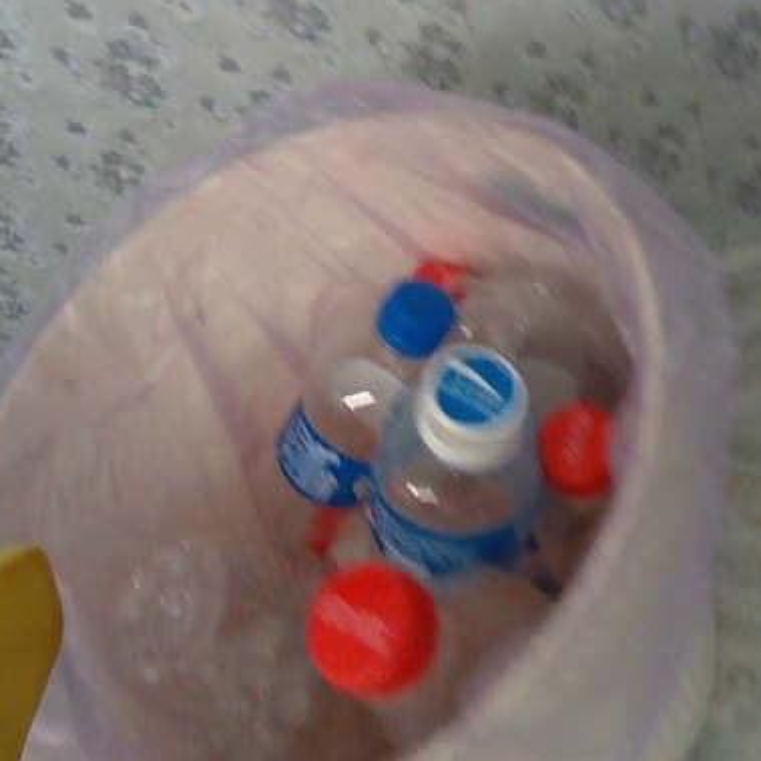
depth to the bin - 13.9 inches
object width the red cap at pixel column 374, row 619 - 1.2 inches
nearer the camera, the red cap at pixel column 374, row 619 or the blue-capped bottle at pixel column 328, row 434 - the red cap
